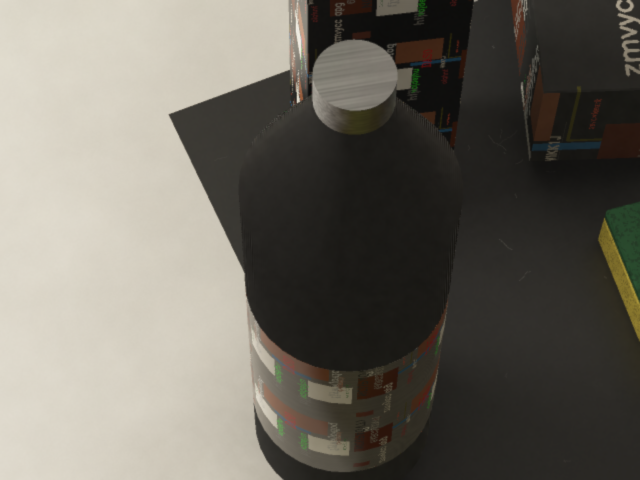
Input: Give me the range from the camera to the bottle at 347,272. No need to be exact.
Output: Around 0.68 meters.
Input: Give me the range from the camera to the surface at 586,109. No need to be exact.
Output: Around 0.94 meters.
Input: Give me the range from the camera to the surface at 91,265. No need to be exact.
Output: Around 0.95 meters.
Input: Give me the range from the camera to the surface at 275,450. No need to be exact.
Output: Around 0.87 meters.
Input: Give me the range from the camera to the surface at 395,436. No need to be exact.
Output: Around 0.83 meters.
Input: Give me the range from the camera to the surface at 437,358. No need to be exact.
Output: Around 0.81 meters.
Input: Distance, the bottle at 347,272 to the surface at 91,265? No need to be exact.
Output: Somewhere around 0.30 meters.
